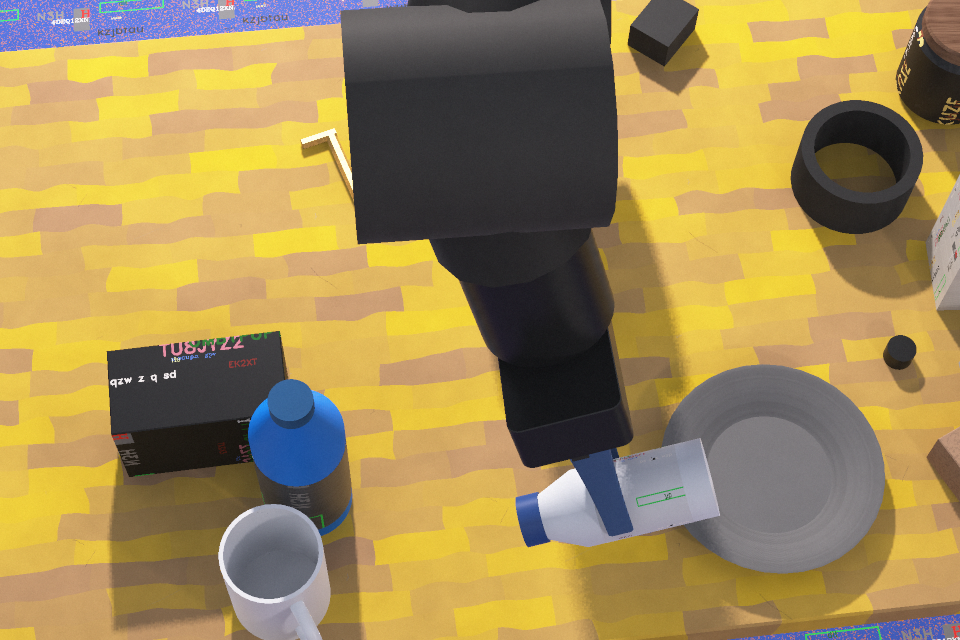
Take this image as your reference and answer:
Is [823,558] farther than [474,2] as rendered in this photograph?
Yes

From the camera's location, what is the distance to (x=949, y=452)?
1.295 meters

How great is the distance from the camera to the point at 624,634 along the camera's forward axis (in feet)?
4.154

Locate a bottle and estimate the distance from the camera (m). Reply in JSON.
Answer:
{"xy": [645, 490], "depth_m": 1.000}

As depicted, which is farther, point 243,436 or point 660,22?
point 660,22

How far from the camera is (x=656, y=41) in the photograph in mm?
1466

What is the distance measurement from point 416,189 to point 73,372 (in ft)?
2.143

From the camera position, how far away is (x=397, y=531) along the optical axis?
1.298 meters

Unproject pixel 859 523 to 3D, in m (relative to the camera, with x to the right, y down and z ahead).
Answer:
(0.276, 0.148, 1.289)

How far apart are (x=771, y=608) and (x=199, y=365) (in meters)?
0.446

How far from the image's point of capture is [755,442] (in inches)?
52.39

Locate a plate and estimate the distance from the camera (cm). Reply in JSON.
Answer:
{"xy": [782, 467], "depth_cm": 132.2}

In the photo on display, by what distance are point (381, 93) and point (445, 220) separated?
0.215 ft

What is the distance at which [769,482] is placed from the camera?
1316 mm

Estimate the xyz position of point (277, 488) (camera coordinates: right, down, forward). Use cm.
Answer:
(-13.9, 11.5, 121.2)

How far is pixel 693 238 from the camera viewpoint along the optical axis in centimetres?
141.3

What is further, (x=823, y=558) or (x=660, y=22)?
(x=660, y=22)

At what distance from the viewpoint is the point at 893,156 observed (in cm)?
143.5

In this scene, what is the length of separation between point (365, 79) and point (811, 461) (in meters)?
0.674
